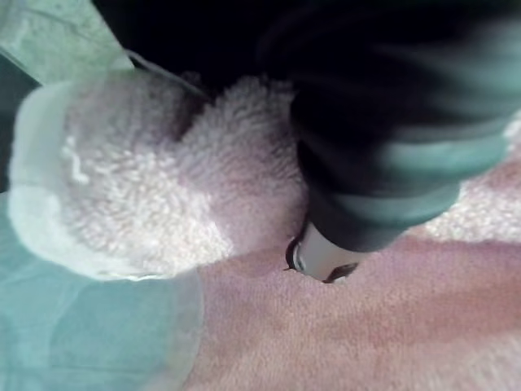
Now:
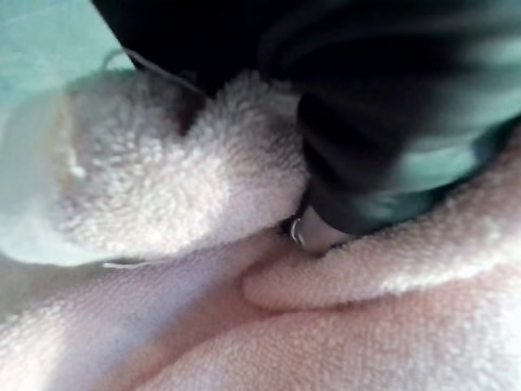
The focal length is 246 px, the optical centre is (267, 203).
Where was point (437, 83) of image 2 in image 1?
on the gripper
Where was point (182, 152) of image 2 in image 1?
moved
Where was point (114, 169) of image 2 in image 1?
moved
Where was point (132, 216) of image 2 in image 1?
moved
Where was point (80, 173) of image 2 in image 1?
moved
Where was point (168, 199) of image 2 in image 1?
moved
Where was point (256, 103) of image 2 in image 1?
moved
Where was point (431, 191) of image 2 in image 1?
moved
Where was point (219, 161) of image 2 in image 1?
moved
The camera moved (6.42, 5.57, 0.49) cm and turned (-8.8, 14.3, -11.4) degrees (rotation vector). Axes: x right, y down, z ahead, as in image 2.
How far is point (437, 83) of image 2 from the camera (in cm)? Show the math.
Match in image 1: it moves with the camera, so can't triangulate
Depth by eye ≈ 3.7 cm
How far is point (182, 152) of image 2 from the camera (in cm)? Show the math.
Match in image 1: it moved, so can't triangulate
Depth by eye ≈ 6.7 cm
